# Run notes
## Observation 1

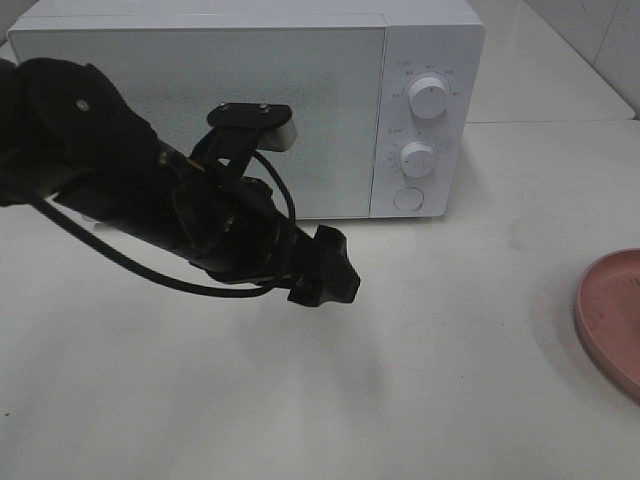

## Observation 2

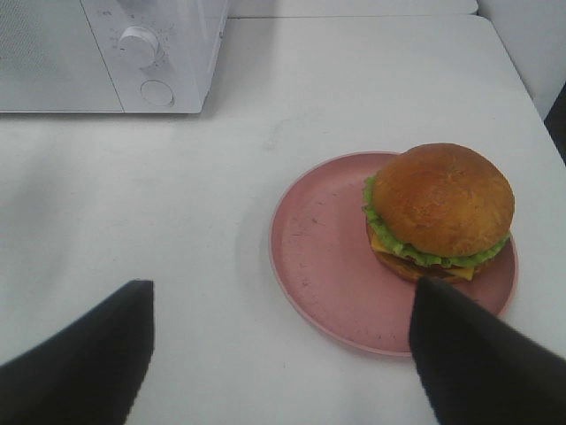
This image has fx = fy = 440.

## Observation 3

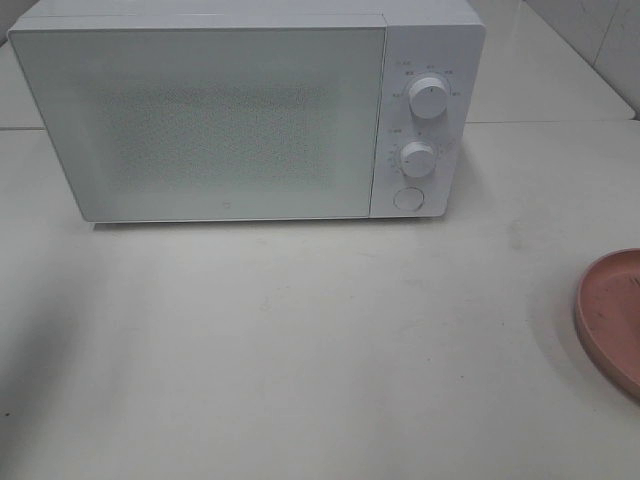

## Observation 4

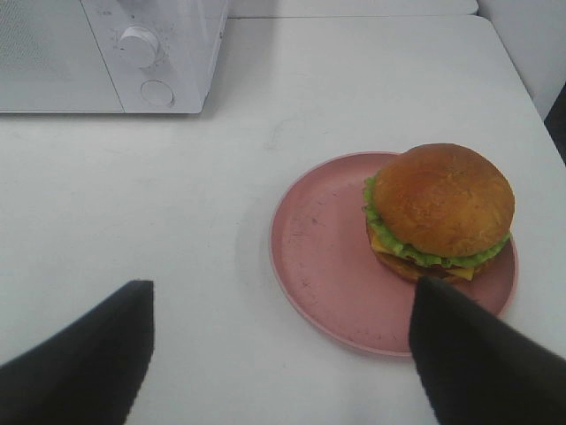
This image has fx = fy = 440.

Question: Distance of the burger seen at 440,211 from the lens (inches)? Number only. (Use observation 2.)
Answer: 12.7

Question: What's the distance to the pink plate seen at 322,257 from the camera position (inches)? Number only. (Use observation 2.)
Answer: 15.8

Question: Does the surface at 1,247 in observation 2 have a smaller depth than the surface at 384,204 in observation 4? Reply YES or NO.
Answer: NO

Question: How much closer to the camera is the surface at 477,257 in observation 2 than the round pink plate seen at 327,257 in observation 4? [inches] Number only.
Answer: 2.6

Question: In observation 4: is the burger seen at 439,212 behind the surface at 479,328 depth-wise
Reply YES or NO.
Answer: YES

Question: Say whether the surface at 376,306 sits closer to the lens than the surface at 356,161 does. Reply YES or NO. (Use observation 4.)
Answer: YES

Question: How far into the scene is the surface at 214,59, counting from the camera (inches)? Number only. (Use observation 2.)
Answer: 22.7

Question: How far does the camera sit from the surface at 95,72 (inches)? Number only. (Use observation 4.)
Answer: 19.1

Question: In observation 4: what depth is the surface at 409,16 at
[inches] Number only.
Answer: 26.7

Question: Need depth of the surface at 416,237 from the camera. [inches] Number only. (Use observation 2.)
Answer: 13.0

